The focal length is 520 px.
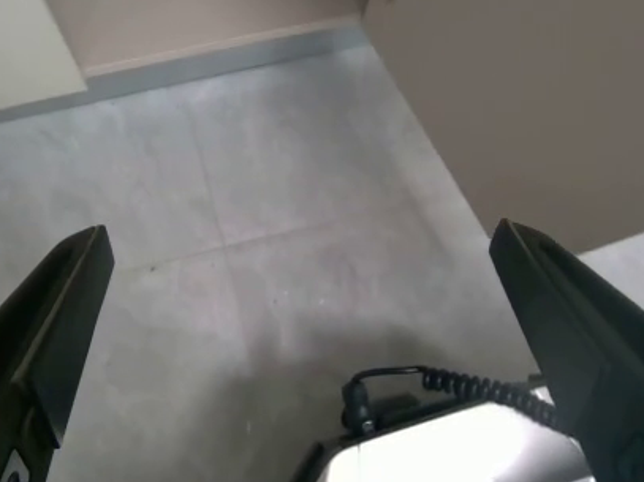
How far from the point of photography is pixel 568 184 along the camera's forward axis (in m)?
0.471

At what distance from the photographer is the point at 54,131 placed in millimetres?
713

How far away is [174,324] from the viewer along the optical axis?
2.216 feet

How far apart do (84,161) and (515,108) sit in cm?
56.1

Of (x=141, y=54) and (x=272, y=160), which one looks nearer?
(x=141, y=54)

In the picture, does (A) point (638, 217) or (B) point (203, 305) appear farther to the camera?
(B) point (203, 305)

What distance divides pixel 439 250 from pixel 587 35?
0.389 metres

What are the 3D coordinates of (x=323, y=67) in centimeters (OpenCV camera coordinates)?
(-0.2, -26.7, 80.2)

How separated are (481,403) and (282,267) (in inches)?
13.58

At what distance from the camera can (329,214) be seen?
2.474ft

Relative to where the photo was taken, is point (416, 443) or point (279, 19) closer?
point (416, 443)

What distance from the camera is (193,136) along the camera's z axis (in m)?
0.745

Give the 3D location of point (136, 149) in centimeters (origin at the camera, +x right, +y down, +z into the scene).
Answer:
(-27.3, -13.4, 72.7)

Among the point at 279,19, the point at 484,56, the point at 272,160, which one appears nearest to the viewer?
the point at 484,56

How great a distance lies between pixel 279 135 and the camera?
2.515 ft

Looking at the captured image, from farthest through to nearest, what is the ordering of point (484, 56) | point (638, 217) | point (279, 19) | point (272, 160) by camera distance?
point (272, 160), point (279, 19), point (484, 56), point (638, 217)

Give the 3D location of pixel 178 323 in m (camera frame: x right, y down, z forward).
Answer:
(-0.199, 0.112, 0.677)

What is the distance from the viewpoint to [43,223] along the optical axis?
0.679 meters

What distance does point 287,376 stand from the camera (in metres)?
0.688

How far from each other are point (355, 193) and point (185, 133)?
265 mm

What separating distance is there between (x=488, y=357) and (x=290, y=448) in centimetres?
31.2

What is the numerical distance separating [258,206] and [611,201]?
0.442m

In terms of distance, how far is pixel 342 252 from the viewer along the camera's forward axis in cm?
74.5
